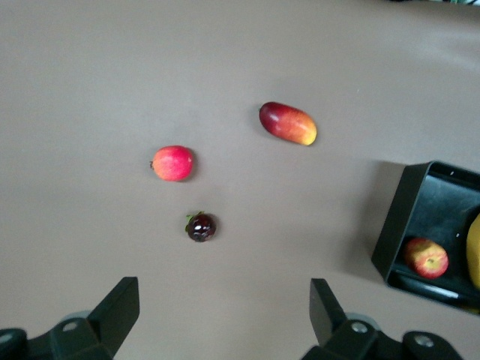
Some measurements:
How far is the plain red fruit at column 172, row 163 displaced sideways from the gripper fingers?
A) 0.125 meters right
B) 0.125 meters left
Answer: B)
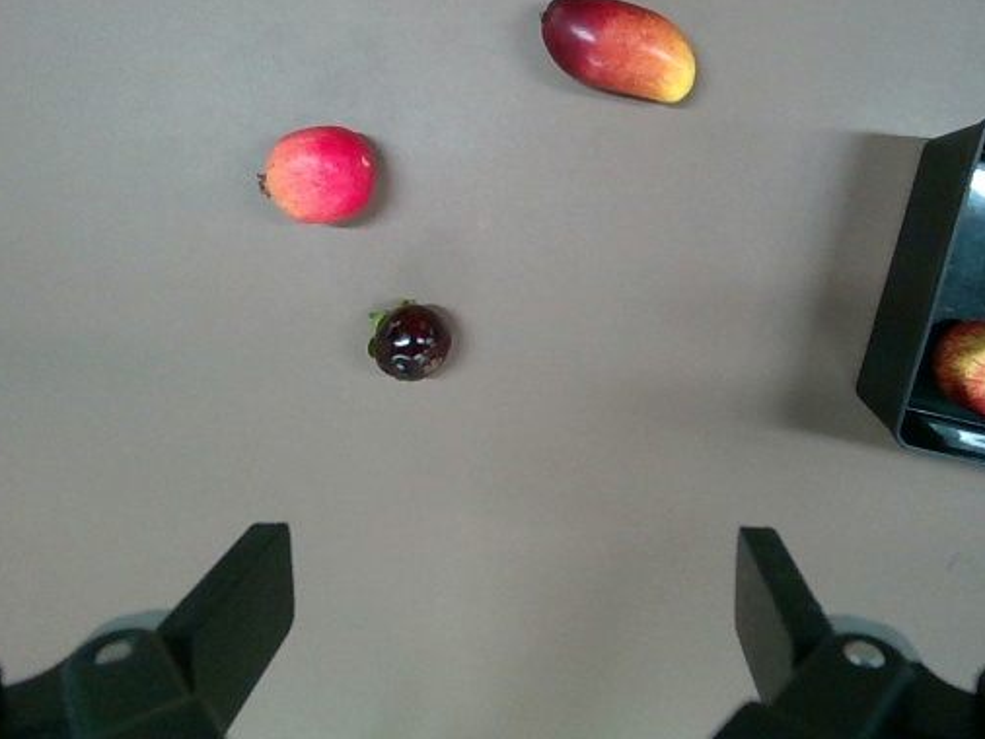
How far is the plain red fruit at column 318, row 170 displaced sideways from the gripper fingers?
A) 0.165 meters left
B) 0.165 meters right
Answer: A)
